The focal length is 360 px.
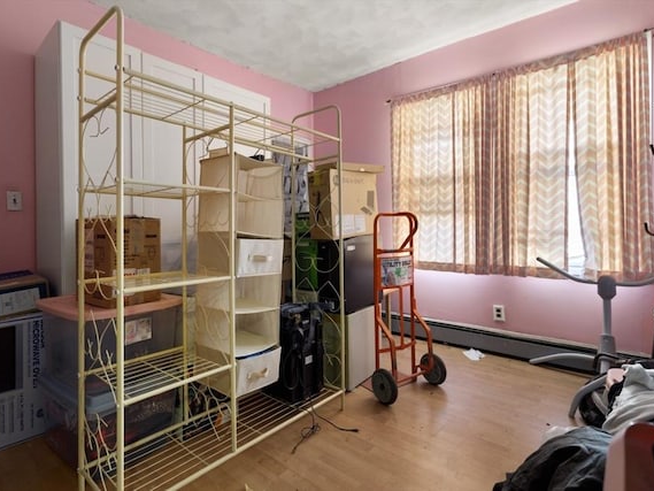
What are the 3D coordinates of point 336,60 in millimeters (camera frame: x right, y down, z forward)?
(84, -1762, 3386)

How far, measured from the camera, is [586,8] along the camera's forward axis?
8.31 ft

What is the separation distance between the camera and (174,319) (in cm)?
189

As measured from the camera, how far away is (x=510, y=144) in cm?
280

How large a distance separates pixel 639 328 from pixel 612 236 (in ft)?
2.12

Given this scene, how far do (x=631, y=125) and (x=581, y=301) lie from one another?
1.23 meters

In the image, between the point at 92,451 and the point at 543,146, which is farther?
the point at 543,146

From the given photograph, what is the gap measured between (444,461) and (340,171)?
1528mm

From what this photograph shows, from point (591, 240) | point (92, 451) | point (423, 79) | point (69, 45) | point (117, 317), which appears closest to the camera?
point (117, 317)

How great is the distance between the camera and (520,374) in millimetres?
2561

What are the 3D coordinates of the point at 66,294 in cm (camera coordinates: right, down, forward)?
(-138, 26, 185)

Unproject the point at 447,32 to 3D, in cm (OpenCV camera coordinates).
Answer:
(99, -175, 296)

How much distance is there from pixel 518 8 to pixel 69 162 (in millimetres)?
3175

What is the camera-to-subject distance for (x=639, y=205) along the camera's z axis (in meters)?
2.34

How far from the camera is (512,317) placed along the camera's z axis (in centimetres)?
292

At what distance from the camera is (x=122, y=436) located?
3.64 feet

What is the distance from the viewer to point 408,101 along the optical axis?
3342mm

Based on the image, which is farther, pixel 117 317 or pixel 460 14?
pixel 460 14

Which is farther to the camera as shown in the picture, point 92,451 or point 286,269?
point 286,269

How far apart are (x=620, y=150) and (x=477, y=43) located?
1397 millimetres

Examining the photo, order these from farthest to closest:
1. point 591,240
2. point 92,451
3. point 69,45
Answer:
point 591,240, point 69,45, point 92,451

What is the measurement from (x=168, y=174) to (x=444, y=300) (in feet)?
8.24

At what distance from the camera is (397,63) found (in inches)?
137
